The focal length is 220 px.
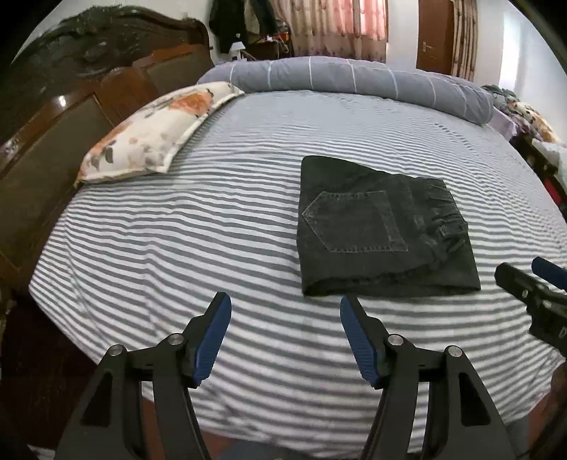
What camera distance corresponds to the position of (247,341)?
0.222 metres

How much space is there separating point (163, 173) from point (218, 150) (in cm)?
14.3

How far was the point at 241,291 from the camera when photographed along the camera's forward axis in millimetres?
259

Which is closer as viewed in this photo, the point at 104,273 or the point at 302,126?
the point at 104,273

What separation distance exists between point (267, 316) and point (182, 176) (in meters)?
0.355

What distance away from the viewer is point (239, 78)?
2.627 feet

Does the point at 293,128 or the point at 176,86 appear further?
the point at 176,86

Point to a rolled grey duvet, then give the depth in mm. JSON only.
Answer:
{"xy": [354, 78], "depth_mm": 735}

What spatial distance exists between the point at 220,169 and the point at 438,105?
105.0cm

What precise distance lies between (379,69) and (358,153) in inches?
28.49

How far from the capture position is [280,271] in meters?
0.271

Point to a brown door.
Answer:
(434, 35)

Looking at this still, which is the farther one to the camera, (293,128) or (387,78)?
(387,78)

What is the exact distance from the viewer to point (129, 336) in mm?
223

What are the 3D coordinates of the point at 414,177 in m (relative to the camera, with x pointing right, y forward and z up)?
(0.264, 0.374, 0.127)

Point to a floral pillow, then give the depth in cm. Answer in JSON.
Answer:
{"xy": [155, 134], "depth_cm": 40.2}

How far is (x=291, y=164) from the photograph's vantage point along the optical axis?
416 mm

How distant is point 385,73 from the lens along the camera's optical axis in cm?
70.1

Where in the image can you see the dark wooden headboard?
[88,92]

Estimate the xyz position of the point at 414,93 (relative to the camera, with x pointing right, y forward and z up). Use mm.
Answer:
(602, 705, 675)

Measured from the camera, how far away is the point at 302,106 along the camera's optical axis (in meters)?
0.644
